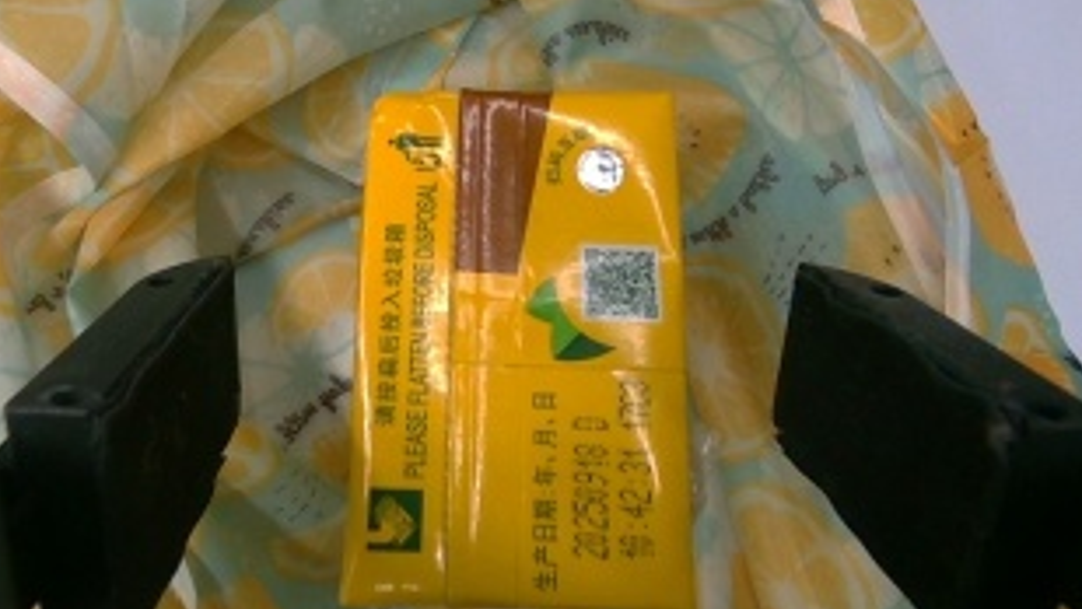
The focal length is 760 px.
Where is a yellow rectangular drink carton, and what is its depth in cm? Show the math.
Location: (516, 351)
Opposite edges: (518, 92), (518, 607)
Size in pixels = 607 - 92 = 515 px
True size ≈ 6.2 cm
Distance from the camera = focal length · true size / size in pixels = 760 · 6.2 / 515 = 9.1 cm
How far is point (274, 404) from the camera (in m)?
0.19
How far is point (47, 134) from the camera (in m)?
0.16
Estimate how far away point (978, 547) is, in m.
0.07
